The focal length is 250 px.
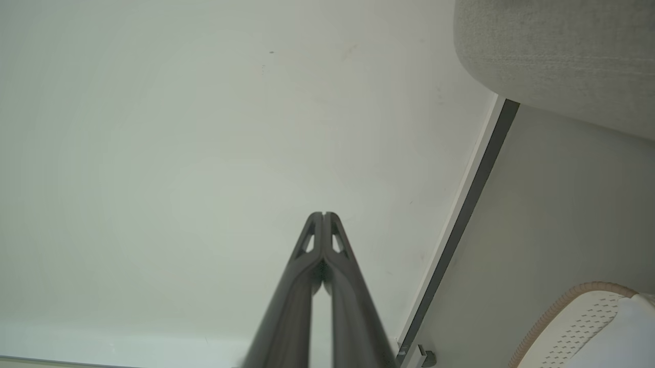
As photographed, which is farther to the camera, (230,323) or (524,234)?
(230,323)

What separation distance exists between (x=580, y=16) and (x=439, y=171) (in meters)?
0.535

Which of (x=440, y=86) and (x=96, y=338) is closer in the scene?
(x=440, y=86)

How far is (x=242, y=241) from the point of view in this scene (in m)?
0.752

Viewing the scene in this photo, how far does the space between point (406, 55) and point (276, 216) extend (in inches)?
19.98

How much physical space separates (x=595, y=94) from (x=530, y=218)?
1.544ft

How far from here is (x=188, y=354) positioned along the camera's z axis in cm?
103.8

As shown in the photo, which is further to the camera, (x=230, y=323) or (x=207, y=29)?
(x=230, y=323)

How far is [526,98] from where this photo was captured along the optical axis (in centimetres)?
26.8

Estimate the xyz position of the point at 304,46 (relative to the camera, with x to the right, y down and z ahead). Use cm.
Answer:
(-4.6, -32.3, 50.9)

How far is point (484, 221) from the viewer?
0.697m

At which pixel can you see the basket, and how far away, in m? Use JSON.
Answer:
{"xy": [573, 294], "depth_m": 0.319}

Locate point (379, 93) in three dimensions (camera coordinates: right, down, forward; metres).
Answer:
(0.118, -0.251, 0.562)

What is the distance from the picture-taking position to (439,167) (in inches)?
26.13

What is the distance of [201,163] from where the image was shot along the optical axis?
0.624 m

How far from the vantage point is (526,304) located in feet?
1.794

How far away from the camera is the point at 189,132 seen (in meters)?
0.584

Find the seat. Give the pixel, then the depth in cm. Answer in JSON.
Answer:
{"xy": [563, 62], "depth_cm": 18.0}

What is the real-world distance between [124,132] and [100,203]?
23.1 centimetres
